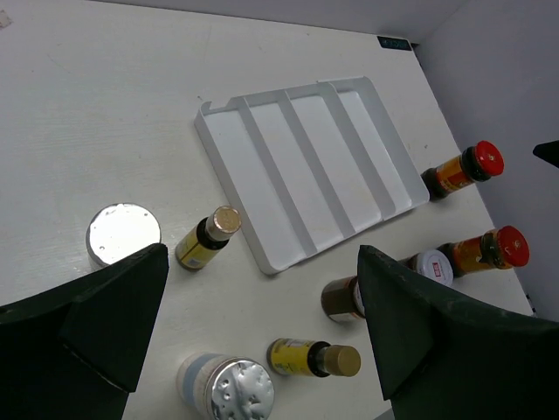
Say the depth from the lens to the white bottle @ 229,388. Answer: Estimated at 27.8 centimetres.
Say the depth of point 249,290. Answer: Estimated at 46.8 centimetres.
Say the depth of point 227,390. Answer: Estimated at 27.7 centimetres.
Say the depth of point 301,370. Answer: Estimated at 37.7 centimetres.
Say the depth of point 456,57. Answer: Estimated at 82.1 centimetres.
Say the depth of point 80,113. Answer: Estimated at 44.5 centimetres.
